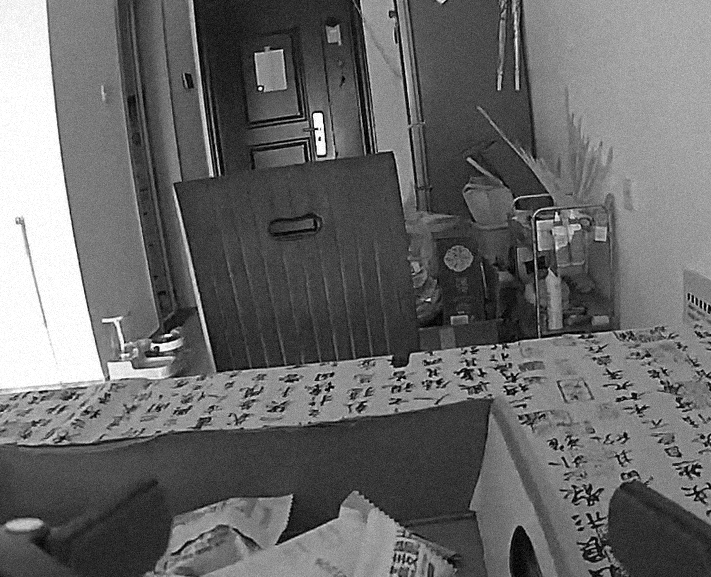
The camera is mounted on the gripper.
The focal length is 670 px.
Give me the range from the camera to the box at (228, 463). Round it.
0.3 meters

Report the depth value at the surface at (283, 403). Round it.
0.6 meters

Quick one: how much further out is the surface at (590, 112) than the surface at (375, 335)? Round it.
0.8 meters

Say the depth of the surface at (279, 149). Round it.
4.7 meters

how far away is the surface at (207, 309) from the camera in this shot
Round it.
1.1 meters

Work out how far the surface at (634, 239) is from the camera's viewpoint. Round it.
1.8 meters

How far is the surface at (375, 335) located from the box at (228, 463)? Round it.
0.9 meters

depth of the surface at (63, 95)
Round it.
2.6 meters

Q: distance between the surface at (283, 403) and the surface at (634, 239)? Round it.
1.5 meters

